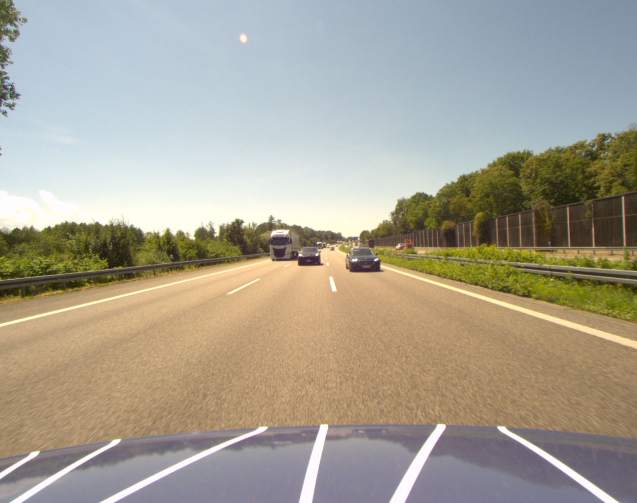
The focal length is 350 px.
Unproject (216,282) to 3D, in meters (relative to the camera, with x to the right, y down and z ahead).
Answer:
(-5.16, 1.57, 17.74)

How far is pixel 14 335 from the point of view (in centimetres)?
744

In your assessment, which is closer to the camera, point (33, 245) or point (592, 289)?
point (592, 289)

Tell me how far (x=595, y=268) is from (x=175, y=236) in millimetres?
30349

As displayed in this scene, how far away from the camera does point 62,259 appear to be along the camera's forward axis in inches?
720

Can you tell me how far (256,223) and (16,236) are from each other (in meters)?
52.1

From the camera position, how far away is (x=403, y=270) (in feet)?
70.5

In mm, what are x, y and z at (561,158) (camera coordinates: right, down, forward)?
(41928, -16043, 58982)

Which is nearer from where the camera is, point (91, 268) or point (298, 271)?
point (91, 268)

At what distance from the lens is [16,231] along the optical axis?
18142 mm

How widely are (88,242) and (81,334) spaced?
1693 cm

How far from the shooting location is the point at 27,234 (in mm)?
18073

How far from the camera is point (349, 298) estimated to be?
10.9 meters

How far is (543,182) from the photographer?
6075 cm

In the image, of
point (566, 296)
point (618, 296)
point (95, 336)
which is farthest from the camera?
point (566, 296)

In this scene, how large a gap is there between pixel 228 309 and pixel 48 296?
30.1 feet

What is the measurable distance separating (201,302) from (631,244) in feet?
118

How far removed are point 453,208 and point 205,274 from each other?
217 feet

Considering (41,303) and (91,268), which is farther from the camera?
(91,268)

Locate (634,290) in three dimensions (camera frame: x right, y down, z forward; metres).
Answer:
(6.92, 0.85, 7.45)

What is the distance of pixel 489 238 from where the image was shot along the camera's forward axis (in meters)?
57.7

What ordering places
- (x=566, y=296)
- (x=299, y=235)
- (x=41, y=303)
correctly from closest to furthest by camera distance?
(x=566, y=296) → (x=41, y=303) → (x=299, y=235)

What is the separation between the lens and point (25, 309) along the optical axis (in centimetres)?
1085
